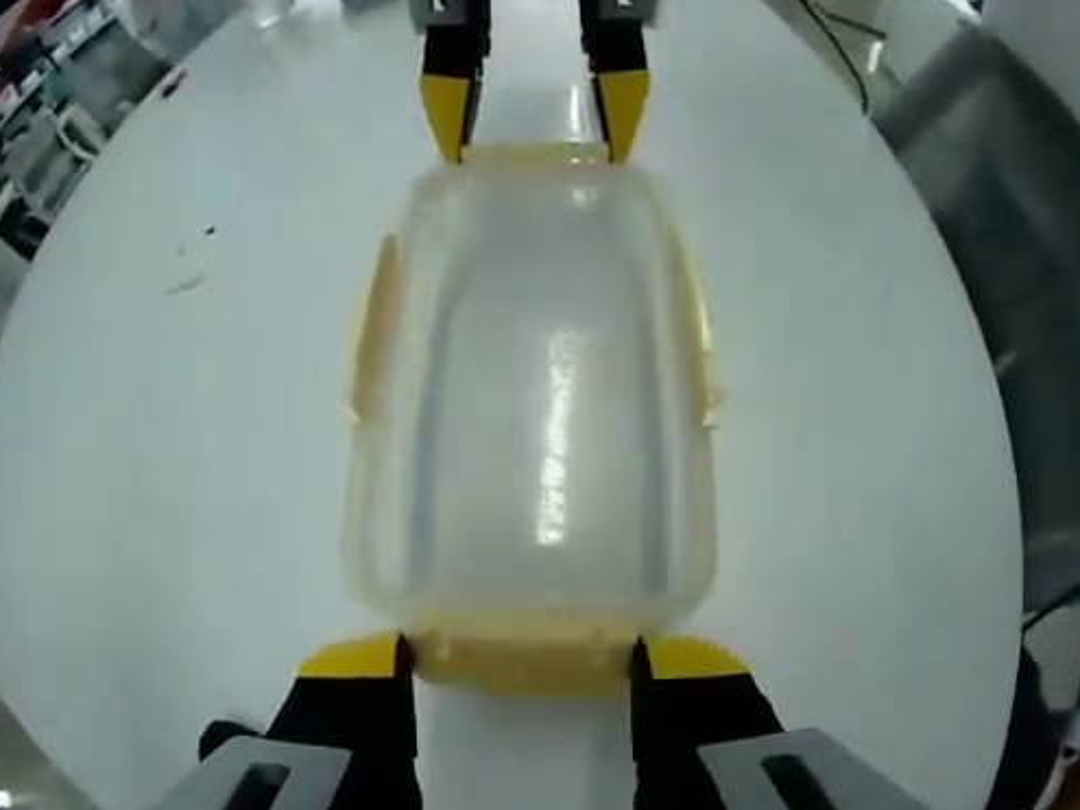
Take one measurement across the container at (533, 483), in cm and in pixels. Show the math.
Real span ≈ 17.2 cm
Opposite edges: (354, 417), (712, 417)
Span in the image = 712 − 354 = 358 px
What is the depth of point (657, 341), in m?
0.206
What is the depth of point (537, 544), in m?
0.177
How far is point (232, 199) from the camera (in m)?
0.314
